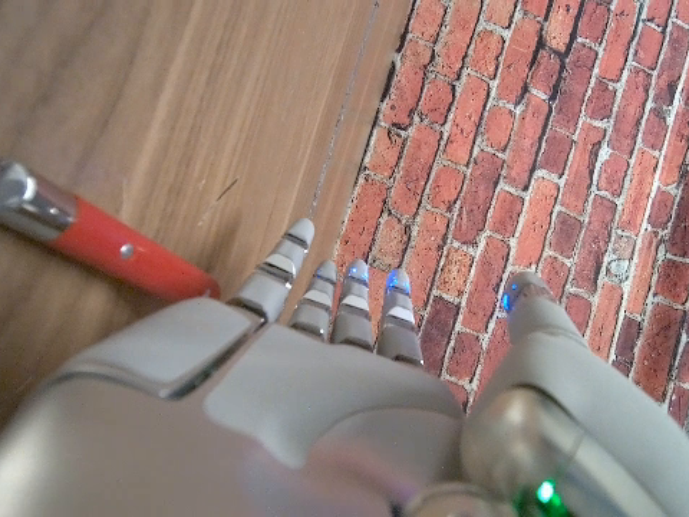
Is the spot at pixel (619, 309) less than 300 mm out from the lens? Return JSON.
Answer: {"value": false}
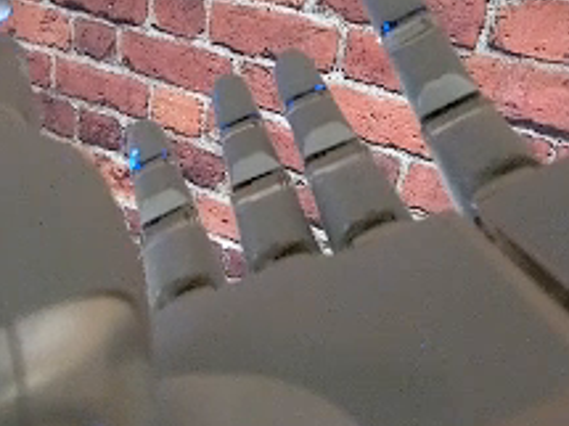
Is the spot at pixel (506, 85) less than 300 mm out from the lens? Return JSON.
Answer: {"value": false}
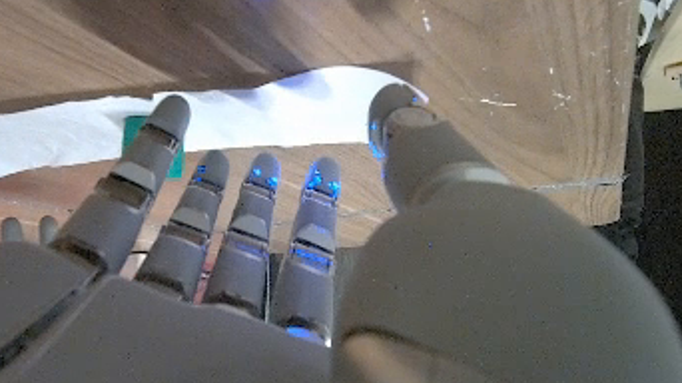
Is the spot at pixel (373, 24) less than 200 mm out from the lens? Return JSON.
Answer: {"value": true}
